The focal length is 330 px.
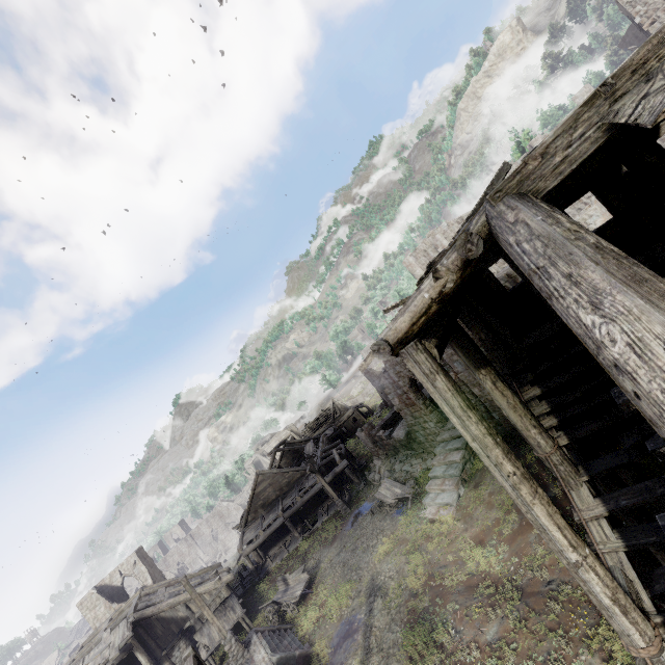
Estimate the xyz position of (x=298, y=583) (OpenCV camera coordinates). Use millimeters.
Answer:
(-2112, 15695, 20797)

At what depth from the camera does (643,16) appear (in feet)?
75.0

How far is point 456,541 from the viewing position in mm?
15398

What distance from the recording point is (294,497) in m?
29.1

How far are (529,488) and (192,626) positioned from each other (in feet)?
92.5

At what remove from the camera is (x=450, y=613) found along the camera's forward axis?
11984mm

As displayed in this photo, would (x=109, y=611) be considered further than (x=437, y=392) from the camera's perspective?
Yes

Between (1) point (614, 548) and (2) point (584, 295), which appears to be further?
(1) point (614, 548)

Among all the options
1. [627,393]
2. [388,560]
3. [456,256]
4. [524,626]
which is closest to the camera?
[627,393]

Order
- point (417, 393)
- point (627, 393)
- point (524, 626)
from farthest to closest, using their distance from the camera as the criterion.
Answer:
point (417, 393) > point (524, 626) > point (627, 393)

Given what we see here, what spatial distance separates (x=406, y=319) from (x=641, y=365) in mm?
3021

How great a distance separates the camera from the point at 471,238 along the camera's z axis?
12.7 feet

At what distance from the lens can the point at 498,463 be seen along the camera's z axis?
4.68 m

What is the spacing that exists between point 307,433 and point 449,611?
158 ft

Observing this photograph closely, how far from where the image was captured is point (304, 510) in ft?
99.5

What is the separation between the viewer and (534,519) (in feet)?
15.2

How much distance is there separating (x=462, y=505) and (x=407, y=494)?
5.02 metres

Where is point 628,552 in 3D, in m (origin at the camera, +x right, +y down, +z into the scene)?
(5.66, 4.21, 6.36)

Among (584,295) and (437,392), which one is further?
(437,392)

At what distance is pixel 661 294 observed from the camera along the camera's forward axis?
1880 mm

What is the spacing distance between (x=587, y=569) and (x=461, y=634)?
31.0 ft

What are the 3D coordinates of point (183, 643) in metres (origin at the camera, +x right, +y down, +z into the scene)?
(-9.94, 20.75, 22.17)

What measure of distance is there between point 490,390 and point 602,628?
7471mm
